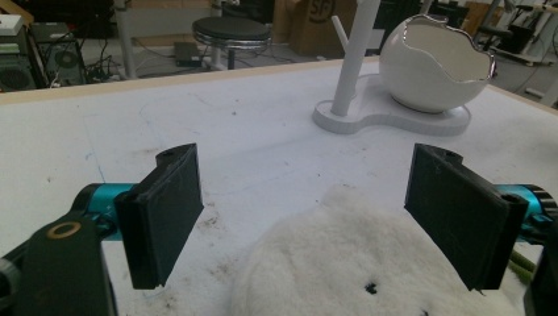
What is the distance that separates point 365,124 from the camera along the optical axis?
1.143ft

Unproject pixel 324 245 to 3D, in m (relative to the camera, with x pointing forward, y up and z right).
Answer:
(0.200, -0.061, 0.032)

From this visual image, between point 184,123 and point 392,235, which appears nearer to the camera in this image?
point 392,235

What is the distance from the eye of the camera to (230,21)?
1.17 metres

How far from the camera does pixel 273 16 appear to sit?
271.0 cm

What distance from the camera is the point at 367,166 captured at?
28.4 cm

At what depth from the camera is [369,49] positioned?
2.35m

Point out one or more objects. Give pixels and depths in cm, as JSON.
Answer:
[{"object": "plush", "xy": [355, 262], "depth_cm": 19.2}]

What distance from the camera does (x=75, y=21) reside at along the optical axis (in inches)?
81.06

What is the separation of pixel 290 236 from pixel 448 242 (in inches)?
5.00

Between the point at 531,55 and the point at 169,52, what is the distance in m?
4.31

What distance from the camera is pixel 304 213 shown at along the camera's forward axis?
0.725 ft

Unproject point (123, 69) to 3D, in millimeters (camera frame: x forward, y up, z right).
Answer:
(1693, 531, -931)

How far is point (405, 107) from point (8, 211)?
0.41m

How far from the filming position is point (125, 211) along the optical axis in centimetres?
6.7

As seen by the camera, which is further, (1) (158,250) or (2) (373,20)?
(2) (373,20)

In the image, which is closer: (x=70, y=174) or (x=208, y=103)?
(x=70, y=174)

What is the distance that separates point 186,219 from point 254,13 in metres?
2.88
